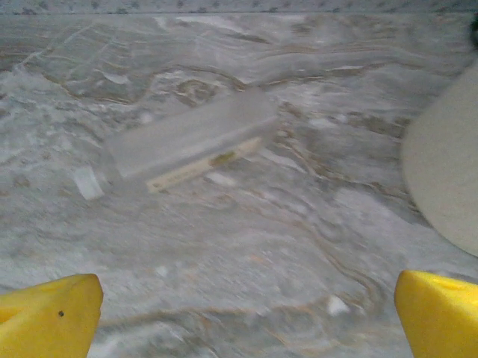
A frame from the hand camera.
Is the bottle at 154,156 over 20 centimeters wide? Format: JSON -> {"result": false}
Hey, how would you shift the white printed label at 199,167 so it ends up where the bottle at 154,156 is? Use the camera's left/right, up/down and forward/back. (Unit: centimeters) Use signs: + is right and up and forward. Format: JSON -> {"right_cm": -3.7, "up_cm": 0.9, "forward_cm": -2.7}
